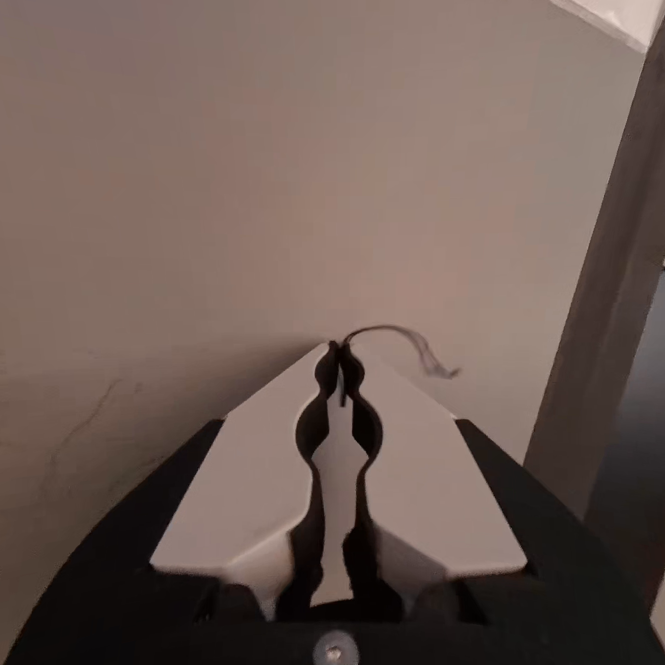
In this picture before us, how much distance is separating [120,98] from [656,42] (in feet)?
0.738

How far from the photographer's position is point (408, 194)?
0.534 feet

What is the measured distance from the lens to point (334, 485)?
157mm

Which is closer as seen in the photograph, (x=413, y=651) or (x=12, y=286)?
(x=413, y=651)

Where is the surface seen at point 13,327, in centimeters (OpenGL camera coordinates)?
(-10.1, 0.0, -12.8)

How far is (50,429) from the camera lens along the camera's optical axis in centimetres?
13.0

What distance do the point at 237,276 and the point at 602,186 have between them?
168 mm

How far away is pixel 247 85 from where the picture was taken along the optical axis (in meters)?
0.146

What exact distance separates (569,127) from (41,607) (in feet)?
0.758

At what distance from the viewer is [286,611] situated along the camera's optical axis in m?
0.151

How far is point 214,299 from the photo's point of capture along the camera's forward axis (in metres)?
0.144

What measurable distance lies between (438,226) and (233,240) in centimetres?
8.1

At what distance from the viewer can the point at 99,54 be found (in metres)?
0.134

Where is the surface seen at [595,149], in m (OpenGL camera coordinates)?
(0.117, 0.079, -0.185)

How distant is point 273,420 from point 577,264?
166 mm

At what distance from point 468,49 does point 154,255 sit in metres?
0.143

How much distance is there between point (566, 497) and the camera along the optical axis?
189mm

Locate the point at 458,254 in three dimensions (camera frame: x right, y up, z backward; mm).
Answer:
(53, 31, -169)

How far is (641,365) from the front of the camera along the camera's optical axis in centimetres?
19.8
